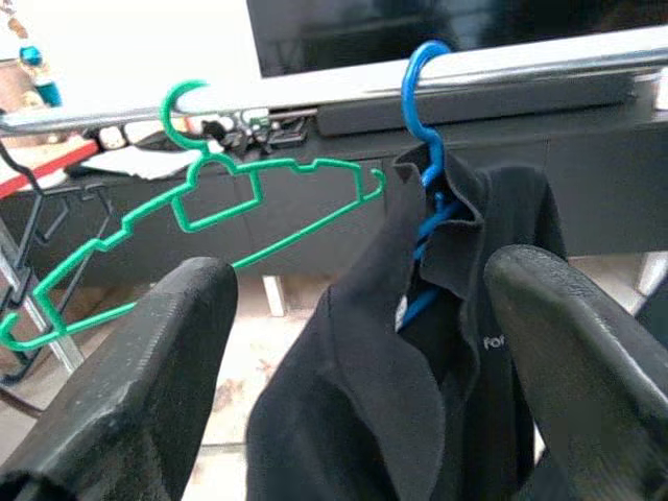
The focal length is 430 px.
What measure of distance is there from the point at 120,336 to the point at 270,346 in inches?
46.68

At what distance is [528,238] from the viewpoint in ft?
1.131

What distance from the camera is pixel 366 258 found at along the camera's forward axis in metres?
0.212

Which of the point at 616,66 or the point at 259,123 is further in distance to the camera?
the point at 259,123

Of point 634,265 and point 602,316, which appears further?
point 634,265

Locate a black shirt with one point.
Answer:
(387, 343)

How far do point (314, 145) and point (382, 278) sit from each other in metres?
0.876

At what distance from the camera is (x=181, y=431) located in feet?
0.225

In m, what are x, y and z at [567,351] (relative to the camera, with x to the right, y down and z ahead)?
(0.039, 0.017, 0.072)

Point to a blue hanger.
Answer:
(408, 98)

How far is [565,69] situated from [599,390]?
20.5 centimetres

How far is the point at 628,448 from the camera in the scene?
6.1 cm

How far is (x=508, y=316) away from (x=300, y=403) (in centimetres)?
10.5

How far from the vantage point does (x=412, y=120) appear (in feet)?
0.743

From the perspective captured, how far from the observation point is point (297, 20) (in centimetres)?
103.9

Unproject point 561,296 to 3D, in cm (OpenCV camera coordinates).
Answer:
(4.0, 0.8, 7.7)

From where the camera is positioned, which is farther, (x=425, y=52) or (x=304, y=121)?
(x=304, y=121)

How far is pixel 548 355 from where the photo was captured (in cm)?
7.9

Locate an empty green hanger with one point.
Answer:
(210, 210)

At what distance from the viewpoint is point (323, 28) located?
1043 millimetres
